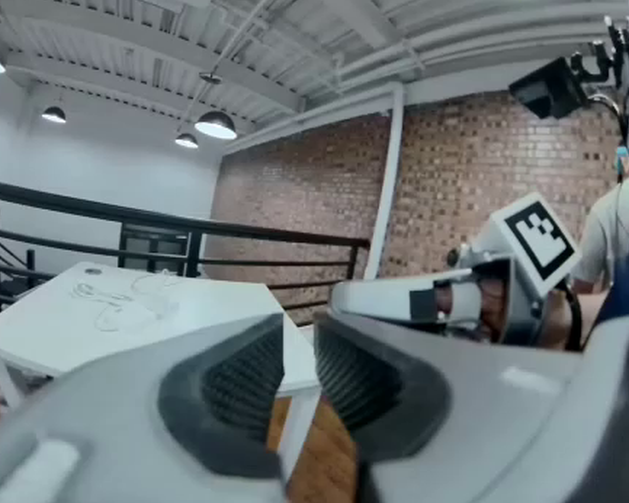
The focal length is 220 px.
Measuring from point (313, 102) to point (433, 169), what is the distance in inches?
86.07

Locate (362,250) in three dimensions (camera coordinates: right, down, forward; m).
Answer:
(0.470, -0.001, 2.159)

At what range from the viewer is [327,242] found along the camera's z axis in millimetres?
1743

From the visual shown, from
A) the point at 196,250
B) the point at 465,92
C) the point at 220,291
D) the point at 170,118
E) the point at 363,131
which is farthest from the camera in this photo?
the point at 170,118

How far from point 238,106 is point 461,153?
3789 millimetres

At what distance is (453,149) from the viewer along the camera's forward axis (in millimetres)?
1488

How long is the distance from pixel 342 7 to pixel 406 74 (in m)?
0.935

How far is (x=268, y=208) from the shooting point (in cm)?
340.8

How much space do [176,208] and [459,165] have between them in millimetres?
5747

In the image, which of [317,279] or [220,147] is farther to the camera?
[220,147]

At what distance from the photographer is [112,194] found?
12.025 feet

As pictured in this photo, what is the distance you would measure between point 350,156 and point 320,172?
0.475 m

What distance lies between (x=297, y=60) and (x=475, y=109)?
73.27 inches

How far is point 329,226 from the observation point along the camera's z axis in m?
2.492

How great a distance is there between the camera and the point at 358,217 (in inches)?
86.80

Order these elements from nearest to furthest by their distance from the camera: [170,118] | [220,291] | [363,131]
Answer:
[220,291] < [363,131] < [170,118]

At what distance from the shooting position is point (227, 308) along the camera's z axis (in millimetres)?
706

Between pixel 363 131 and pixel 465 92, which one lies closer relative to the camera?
pixel 465 92

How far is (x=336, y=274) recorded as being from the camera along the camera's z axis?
2407 millimetres

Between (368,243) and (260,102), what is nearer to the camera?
(368,243)

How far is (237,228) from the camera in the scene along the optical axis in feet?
3.998

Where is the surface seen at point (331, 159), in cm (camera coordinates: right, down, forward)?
(22.7, -109.1, 245.0)

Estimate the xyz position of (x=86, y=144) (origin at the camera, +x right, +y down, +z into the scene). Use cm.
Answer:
(-506.3, -213.1, 292.1)
